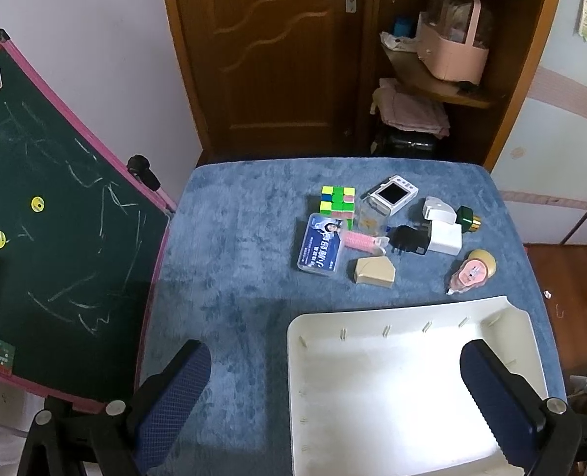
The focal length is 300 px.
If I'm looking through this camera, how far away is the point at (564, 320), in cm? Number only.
91.4
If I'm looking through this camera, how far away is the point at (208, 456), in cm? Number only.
30.5
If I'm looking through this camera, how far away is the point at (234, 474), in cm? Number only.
29.0
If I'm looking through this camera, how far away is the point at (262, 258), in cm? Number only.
47.3
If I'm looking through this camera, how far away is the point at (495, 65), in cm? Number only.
63.7
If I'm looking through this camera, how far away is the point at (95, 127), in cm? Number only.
72.5
